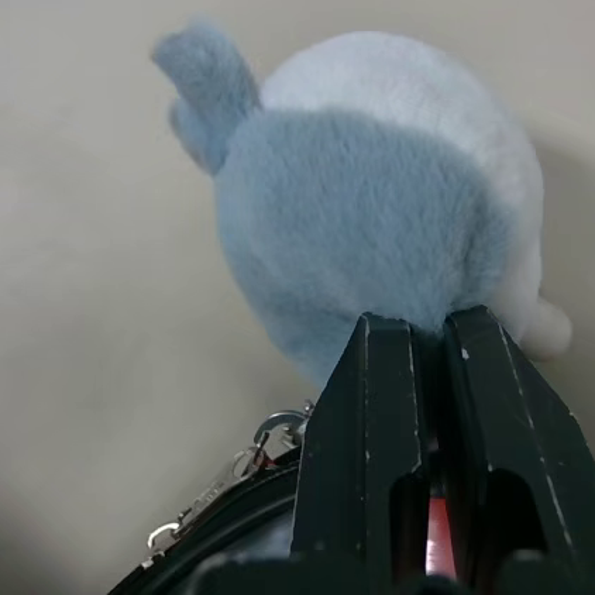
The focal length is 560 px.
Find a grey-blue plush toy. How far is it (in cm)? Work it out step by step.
Location: (378, 182)
Opposite edges: (218, 220), (537, 158)
Span in the image = sqrt((537 - 218)^2 + (220 - 158)^2) = 325 px
Physical span ≈ 5.6 cm
Depth = focal length * physical span / span in the image = 560 * 5.6 / 325 = 9.6 cm
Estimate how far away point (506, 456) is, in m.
0.06
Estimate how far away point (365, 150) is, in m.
0.09
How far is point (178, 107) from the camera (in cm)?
10.3
